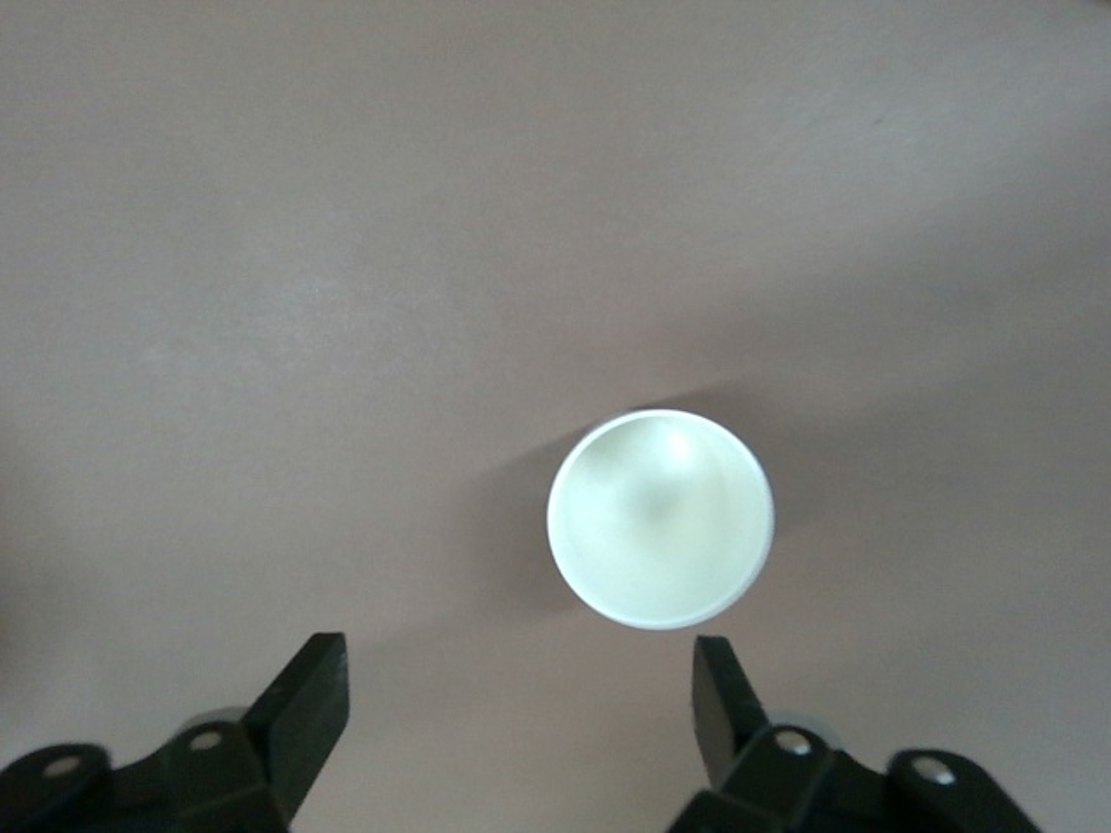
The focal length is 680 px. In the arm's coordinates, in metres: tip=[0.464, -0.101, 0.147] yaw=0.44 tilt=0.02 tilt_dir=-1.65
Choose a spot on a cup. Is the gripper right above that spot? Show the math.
Cup: at (660, 518)
Where the gripper would land: (543, 520)
Error right in the picture ≈ 0.055 m
Error up in the picture ≈ 0.001 m
Picture right, in the arm's axes = (cos(yaw), sin(yaw)) = (cos(0.44), sin(0.44)) = (0.905, 0.426)
Picture up, in the arm's axes = (-sin(yaw), cos(yaw)) = (-0.426, 0.905)
Move = error right × picture right + error up × picture up = 0.055 × (0.905, 0.426) + 0.001 × (-0.426, 0.905) = (0.049, 0.024) m
Goal = tip + move = (0.464, -0.101) + (0.049, 0.024) = (0.513, -0.077) m
Distance to move = √(0.049² + 0.024²) = 0.055 m
Lined up (within 0.02 m)? 0.055 ≥ 0.02, so no
